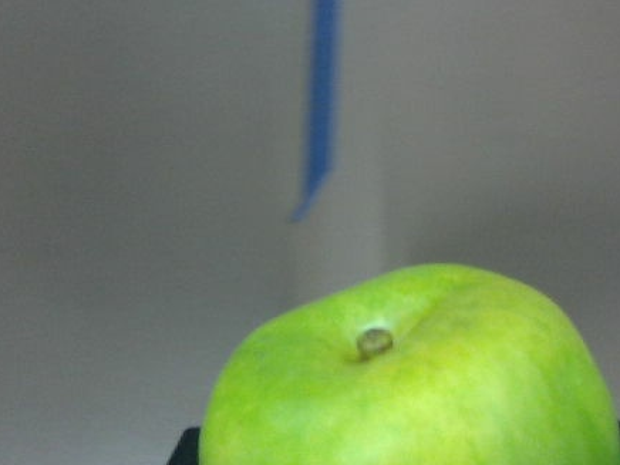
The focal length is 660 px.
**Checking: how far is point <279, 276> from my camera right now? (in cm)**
About 23.6 centimetres.

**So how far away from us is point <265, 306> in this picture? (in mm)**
About 237 millimetres.

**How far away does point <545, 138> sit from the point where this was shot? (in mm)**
About 221 millimetres.

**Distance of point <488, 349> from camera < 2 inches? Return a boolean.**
False

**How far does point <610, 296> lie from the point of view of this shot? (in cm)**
About 21.9 centimetres.

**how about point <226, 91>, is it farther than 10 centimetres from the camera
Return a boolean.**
True

